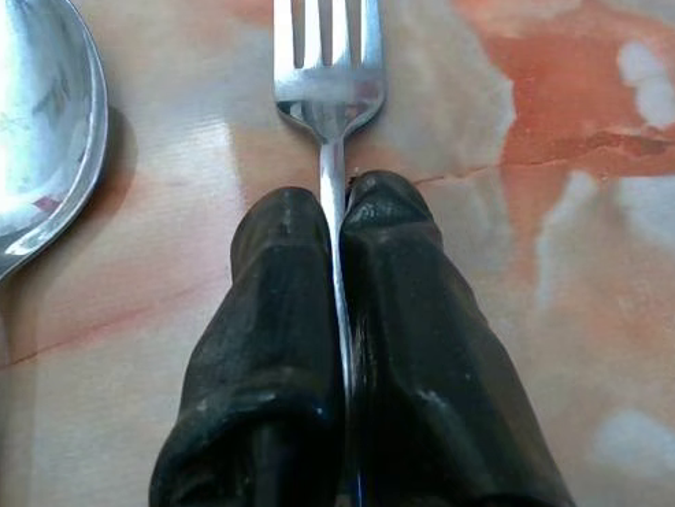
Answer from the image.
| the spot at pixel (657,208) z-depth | 11.7 centimetres |
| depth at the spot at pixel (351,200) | 11.0 centimetres |
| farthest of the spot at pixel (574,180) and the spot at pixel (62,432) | the spot at pixel (574,180) |
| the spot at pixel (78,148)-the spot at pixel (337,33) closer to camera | the spot at pixel (78,148) |
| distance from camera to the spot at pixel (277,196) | 10.4 centimetres |
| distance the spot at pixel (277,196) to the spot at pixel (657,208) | 7.8 centimetres |
